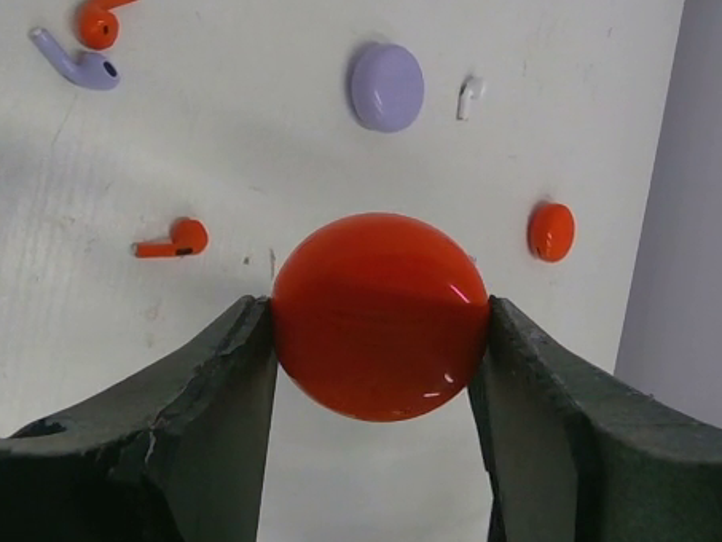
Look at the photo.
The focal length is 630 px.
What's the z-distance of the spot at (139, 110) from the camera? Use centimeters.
26.5 centimeters
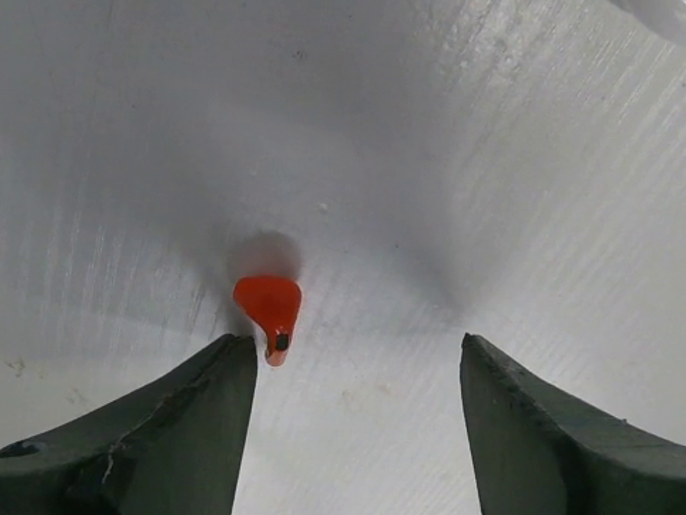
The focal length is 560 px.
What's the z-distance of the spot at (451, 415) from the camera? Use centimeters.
18.1 centimeters
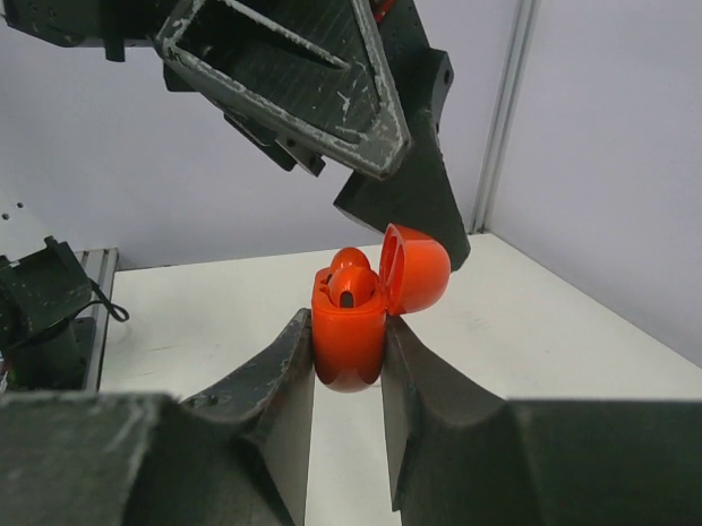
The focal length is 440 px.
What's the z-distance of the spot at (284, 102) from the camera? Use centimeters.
13.1 centimeters
